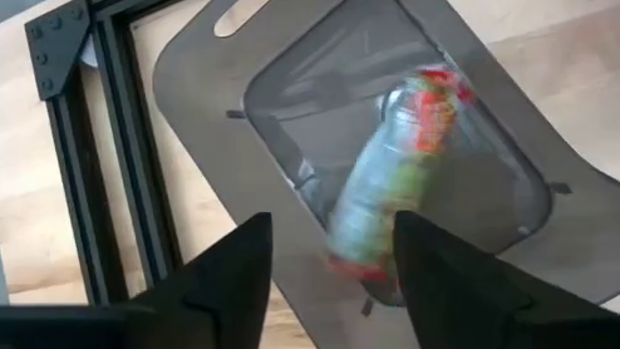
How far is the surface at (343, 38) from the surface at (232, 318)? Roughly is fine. Around 21 cm, point to point.
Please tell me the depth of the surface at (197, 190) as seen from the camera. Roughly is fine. The depth is 29 cm.
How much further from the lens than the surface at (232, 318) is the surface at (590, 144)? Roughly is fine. by 15 cm
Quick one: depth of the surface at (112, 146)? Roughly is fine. Estimated at 30 cm.
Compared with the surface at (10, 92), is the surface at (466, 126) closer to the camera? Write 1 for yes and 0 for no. 1
